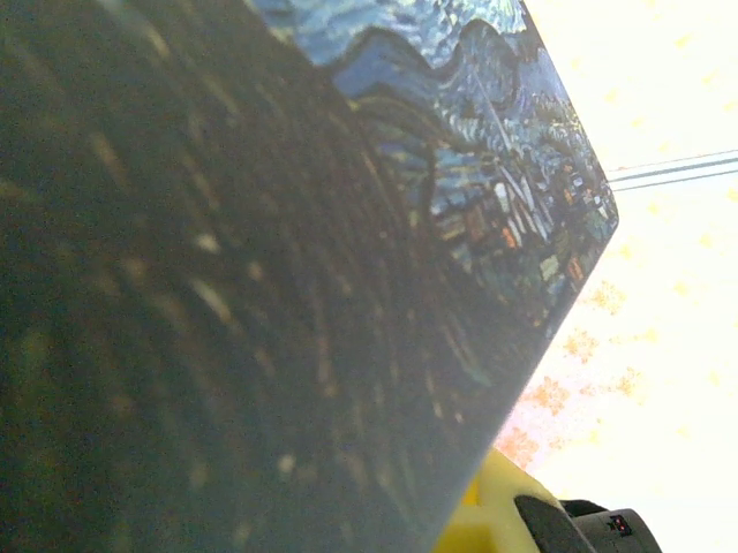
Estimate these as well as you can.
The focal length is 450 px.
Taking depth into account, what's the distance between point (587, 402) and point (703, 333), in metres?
The distance is about 0.209 metres.

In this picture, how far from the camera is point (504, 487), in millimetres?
64 millimetres.

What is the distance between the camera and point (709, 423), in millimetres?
I'd say 646 millimetres.

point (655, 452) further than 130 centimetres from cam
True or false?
False.

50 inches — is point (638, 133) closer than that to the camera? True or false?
True.

